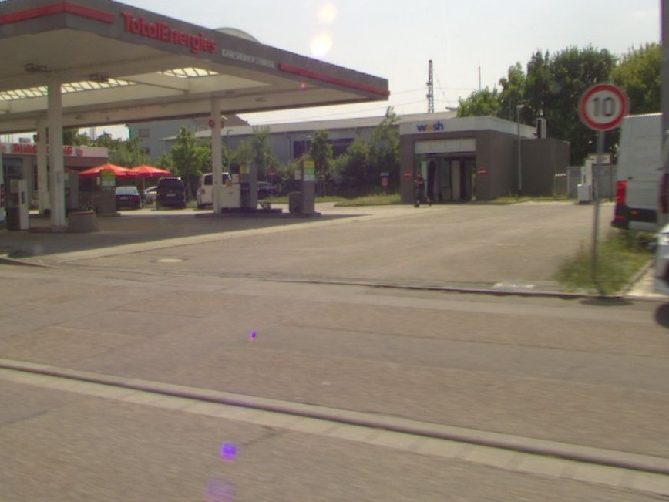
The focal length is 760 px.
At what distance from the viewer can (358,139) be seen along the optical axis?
2929 inches

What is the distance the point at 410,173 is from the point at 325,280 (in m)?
33.0

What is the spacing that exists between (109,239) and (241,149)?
5844 cm

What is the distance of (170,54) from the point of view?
21.2 meters

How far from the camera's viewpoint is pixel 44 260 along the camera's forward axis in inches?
569

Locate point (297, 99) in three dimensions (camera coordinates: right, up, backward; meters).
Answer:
(-1.70, 6.54, -33.70)

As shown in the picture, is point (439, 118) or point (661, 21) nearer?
point (661, 21)

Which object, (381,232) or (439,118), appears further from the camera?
(439,118)

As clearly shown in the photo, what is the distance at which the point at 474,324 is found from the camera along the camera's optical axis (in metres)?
8.12

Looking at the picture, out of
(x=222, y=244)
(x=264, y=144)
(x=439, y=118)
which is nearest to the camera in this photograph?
(x=222, y=244)

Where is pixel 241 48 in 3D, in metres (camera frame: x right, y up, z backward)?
(-2.91, 6.07, -23.14)

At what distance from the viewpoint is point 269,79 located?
2679 centimetres

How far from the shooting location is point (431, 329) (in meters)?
7.88

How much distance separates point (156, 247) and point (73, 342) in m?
9.35

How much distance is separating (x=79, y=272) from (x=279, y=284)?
153 inches

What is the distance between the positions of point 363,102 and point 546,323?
1055 inches

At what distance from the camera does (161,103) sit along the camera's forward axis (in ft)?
108

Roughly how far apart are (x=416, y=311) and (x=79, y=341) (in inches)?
147

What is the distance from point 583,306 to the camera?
904 cm

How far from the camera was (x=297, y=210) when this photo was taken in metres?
30.1

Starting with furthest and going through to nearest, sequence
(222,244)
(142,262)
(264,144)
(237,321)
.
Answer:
(264,144) → (222,244) → (142,262) → (237,321)

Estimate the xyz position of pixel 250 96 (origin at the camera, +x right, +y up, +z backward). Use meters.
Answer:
(-3.49, 6.11, -30.78)
